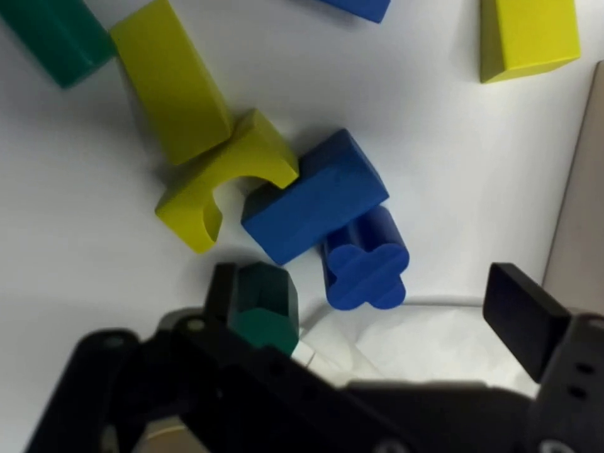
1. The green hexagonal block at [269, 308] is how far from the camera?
0.203 meters
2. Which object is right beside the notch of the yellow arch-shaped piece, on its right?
A blue rectangular block is next to it.
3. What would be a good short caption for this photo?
Colorful toy blocks beneath a robot gripper
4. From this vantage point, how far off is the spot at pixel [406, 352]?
0.262 meters
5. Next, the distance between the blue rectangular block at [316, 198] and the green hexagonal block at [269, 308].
0.054 meters
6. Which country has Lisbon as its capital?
Portugal
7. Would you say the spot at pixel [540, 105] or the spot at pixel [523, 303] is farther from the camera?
the spot at pixel [540, 105]
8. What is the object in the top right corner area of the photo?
It is a yellow block.
